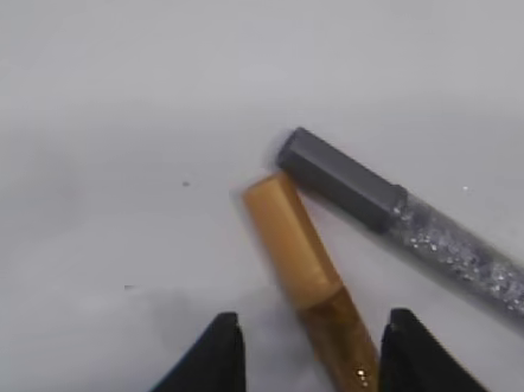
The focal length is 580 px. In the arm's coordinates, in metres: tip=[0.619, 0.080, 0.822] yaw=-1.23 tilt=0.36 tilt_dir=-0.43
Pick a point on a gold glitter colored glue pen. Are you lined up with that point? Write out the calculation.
Gold glitter colored glue pen: pixel (339, 335)
Where the gripper would land: (285, 294)
Error right in the image ≈ 0.013 m
Error up in the image ≈ -0.011 m
Image right, in the arm's axes = (cos(yaw), sin(yaw)) = (cos(-1.23), sin(-1.23)) = (0.334, -0.942)
Image up, in the arm's axes = (-sin(yaw), cos(yaw)) = (0.942, 0.334)
Move = error right · image right + error up · image up = 0.013 · (0.334, -0.942) + (-0.011) · (0.942, 0.334) = (-0.006, -0.016) m
Goal = tip + move = (0.619, 0.080) + (-0.006, -0.016) = (0.613, 0.064) m
Distance to move = √((-0.006)² + (-0.016)²) = 0.017 m
Lined up (within 0.02 m)? 0.017 < 0.02, so yes
